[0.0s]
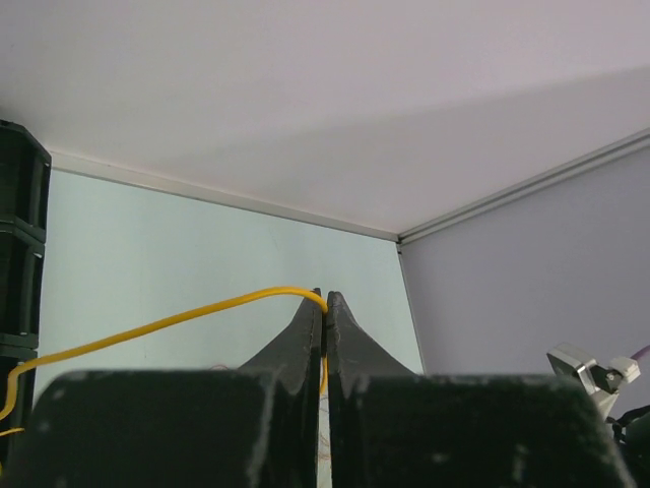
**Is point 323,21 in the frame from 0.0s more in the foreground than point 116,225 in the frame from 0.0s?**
Yes

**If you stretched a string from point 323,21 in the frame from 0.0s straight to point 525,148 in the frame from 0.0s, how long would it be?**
Approximately 53.0 centimeters

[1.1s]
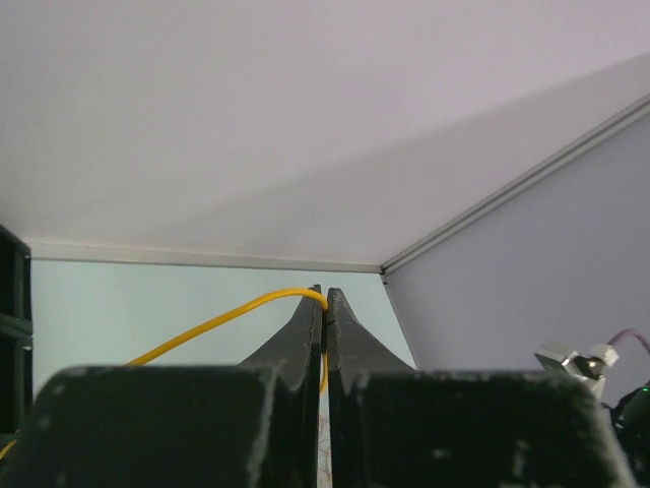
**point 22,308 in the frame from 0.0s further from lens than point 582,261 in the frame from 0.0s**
No

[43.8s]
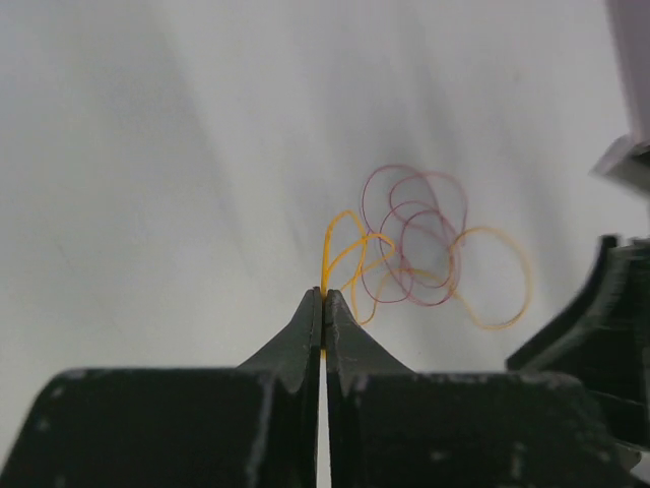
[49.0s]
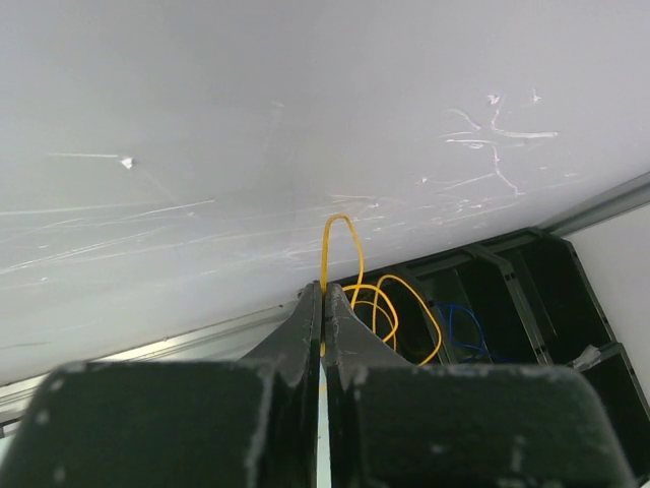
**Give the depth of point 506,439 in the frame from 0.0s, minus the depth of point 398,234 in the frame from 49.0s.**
-28.7 centimeters

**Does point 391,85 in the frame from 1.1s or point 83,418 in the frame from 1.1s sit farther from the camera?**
Point 391,85 in the frame from 1.1s

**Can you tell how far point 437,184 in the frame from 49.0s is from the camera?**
Approximately 21.8 centimeters

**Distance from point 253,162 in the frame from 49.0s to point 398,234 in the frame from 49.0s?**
Approximately 20.6 centimeters

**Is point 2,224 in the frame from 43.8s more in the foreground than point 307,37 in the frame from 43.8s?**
Yes

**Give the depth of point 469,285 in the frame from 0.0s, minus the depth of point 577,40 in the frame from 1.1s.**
45.2 centimeters

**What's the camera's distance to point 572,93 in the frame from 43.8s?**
Approximately 45.7 centimeters

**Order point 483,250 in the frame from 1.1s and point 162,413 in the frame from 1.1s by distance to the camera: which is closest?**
Point 162,413 in the frame from 1.1s

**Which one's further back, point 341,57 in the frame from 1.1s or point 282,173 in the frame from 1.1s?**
Point 282,173 in the frame from 1.1s

